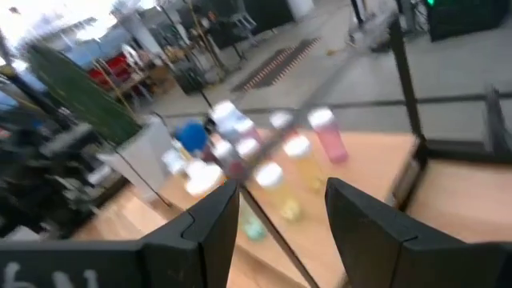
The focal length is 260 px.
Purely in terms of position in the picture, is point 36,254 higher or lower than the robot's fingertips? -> Lower
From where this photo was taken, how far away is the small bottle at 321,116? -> 29.0 cm
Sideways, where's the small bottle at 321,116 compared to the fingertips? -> Right: 5.8 cm
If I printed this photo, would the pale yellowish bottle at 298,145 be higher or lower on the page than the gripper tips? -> Higher
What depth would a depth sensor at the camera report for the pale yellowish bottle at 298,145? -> 26.8 cm
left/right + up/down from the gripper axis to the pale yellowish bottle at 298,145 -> Right: 2.9 cm, then down: 3.9 cm
